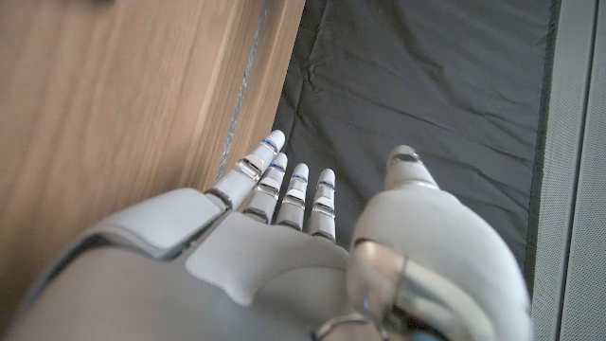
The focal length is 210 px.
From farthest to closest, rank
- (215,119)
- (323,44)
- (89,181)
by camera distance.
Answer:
(323,44)
(215,119)
(89,181)

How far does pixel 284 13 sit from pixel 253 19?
170mm

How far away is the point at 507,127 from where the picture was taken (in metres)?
0.648

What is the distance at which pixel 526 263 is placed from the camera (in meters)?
0.602

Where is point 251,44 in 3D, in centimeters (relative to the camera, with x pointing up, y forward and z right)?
(16.2, 27.6, -7.3)

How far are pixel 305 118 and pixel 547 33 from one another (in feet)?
2.906

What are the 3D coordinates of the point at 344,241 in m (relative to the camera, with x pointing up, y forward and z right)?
(-0.153, 0.548, 0.097)

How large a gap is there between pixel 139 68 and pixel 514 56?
1.001 m

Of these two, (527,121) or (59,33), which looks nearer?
(59,33)

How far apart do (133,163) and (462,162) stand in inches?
29.31

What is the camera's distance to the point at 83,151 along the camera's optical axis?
104 millimetres

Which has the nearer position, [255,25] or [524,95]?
[255,25]

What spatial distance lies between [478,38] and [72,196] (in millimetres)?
970

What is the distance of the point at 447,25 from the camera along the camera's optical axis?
0.663 metres

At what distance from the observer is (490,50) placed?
672 mm

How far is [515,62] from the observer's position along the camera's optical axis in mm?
680

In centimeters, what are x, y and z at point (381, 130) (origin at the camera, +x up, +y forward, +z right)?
(12.4, 59.6, 21.0)

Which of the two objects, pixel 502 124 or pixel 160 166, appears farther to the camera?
pixel 502 124

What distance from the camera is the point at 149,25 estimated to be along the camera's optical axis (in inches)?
4.81

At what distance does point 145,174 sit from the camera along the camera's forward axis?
0.487 ft

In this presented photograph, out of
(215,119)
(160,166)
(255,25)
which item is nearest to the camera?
(160,166)

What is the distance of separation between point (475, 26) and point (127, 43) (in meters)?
0.933

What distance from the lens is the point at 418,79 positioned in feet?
2.067
